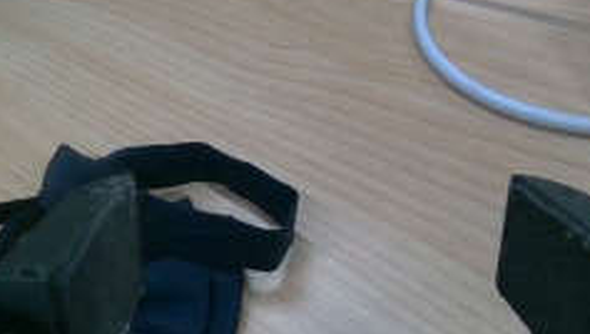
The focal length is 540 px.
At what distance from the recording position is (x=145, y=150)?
0.180 m

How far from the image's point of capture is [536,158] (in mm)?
176

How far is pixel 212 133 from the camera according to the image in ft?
0.667

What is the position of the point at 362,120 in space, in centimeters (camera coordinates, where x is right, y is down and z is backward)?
(2.4, -1.7, -19.7)

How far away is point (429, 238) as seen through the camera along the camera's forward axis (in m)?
0.161

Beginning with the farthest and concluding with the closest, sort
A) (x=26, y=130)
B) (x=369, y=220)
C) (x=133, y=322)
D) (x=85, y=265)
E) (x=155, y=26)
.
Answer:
(x=155, y=26) → (x=26, y=130) → (x=369, y=220) → (x=133, y=322) → (x=85, y=265)

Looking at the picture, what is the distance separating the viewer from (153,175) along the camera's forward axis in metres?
0.182

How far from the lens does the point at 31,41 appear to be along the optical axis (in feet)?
0.871

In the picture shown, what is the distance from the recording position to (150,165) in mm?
179

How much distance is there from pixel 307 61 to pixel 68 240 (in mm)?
164

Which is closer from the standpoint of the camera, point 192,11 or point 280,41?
point 280,41

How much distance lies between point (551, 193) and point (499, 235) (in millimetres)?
71

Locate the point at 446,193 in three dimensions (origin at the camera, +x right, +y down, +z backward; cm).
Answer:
(4.8, 0.8, -17.1)

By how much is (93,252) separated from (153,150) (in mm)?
106

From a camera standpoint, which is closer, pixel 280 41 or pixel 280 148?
pixel 280 148

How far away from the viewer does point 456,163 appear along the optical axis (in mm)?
179

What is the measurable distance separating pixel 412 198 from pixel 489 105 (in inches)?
1.89
